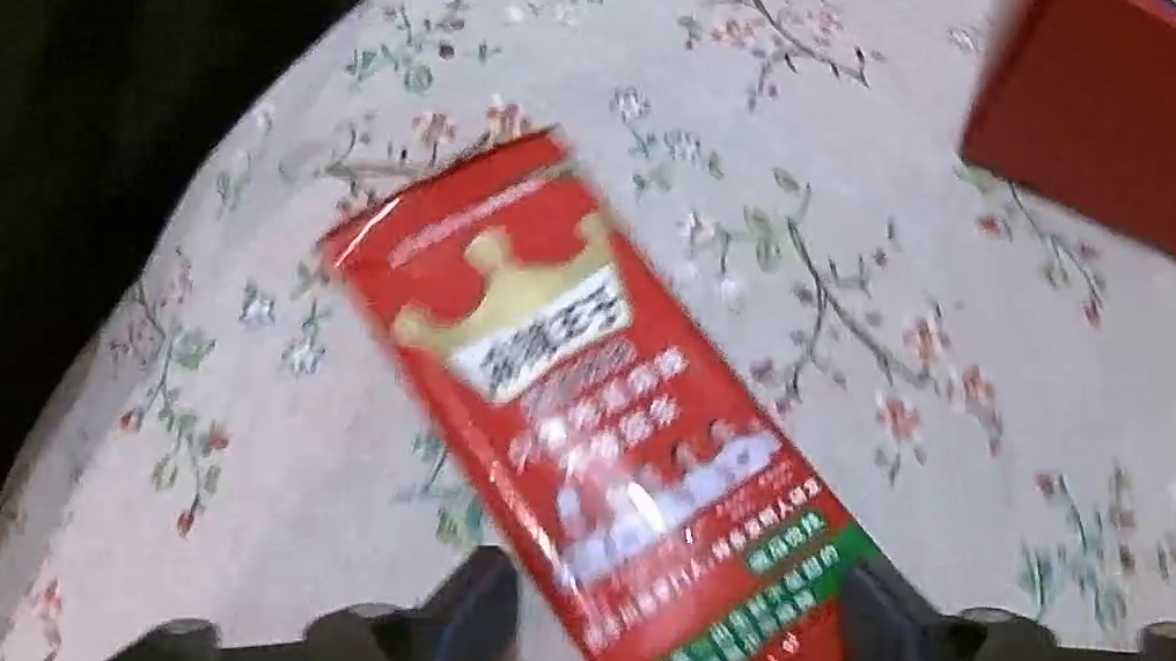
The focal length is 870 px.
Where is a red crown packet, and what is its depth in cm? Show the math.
Pixel: (604, 425)
Edge pixels: (491, 516), (728, 364)
Span in the image = √((728 - 491)² + (516 - 364)²) = 282 px
Actual span ≈ 5.5 cm
Distance = focal length · actual span / span in the image = 870 · 5.5 / 282 = 17.0 cm
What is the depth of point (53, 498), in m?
0.216
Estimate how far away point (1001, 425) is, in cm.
18.2
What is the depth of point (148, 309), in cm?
22.7
